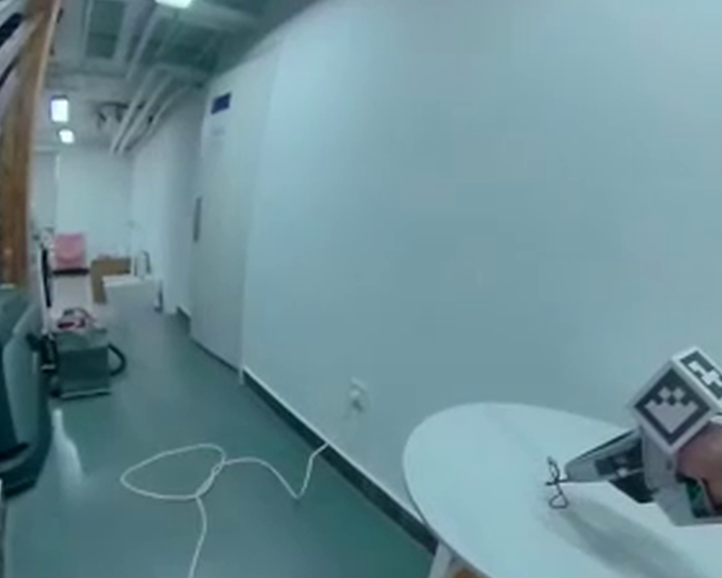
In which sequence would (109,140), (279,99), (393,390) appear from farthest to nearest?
(109,140) > (279,99) > (393,390)

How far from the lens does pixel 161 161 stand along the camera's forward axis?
188.27 inches

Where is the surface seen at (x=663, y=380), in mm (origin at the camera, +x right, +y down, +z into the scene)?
(264, 64, 276)

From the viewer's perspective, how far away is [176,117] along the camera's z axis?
4335mm

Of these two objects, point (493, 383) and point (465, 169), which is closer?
point (493, 383)

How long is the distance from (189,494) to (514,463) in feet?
4.48

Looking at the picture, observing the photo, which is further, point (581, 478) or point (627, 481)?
point (581, 478)

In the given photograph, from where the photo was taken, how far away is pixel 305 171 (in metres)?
1.92

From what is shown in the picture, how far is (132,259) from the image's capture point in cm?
577.1

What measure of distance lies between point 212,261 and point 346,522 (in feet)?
7.07

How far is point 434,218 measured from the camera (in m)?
1.26

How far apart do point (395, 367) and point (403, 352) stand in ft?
0.23

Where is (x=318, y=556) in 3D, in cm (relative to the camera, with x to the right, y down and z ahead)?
(-17.2, 86.4, 109.3)

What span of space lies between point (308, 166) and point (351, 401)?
3.616 feet

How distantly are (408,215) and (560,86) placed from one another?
0.61m

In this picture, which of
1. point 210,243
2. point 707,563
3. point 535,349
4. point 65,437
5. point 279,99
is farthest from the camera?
point 210,243

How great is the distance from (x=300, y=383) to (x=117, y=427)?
97.2 cm

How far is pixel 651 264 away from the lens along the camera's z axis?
735mm

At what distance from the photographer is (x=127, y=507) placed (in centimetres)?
122.7

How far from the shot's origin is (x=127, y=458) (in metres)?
1.53

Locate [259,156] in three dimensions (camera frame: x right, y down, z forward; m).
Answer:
(-0.590, -0.782, 2.374)

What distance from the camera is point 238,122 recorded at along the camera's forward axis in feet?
8.62

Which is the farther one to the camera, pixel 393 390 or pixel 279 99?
pixel 279 99
